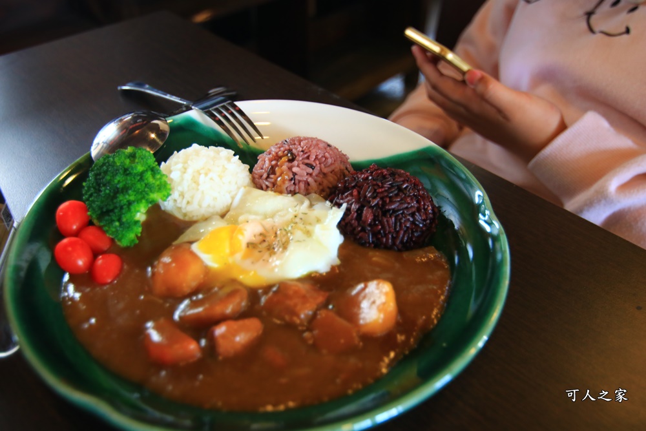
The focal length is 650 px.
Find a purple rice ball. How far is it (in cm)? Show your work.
Pixel: (385, 209)
Endpoints: (332, 191), (437, 225)
Span in the image = √((437 − 332)² + (225 − 191)²) = 110 px
Real span ≈ 6.4 cm
Depth = focal length × real span ÷ span in the image = 650 × 6.4 ÷ 110 = 37.8 cm
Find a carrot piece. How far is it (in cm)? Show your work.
Pixel: (214, 306)
Endpoints: (178, 319), (248, 294)
Span in the image = √((248 − 178)² + (319 − 294)²) = 74 px
Real span ≈ 3.8 cm
Depth = focal length × real span ÷ span in the image = 650 × 3.8 ÷ 74 = 33.4 cm
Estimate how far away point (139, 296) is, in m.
0.343
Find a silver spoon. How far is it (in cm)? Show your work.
Pixel: (131, 133)
Endpoints: (90, 147), (167, 123)
Span in the image = √((167 − 90)² + (147 − 123)²) = 81 px
Real span ≈ 5.4 cm
Depth = focal length × real span ÷ span in the image = 650 × 5.4 ÷ 81 = 43.3 cm
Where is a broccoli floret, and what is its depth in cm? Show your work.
Pixel: (124, 192)
Endpoints: (108, 234), (139, 148)
Span in the image = √((139 − 108)² + (234 − 148)²) = 91 px
Real span ≈ 5.3 cm
Depth = focal length × real span ÷ span in the image = 650 × 5.3 ÷ 91 = 37.9 cm
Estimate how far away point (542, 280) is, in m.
0.358
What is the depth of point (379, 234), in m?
0.374
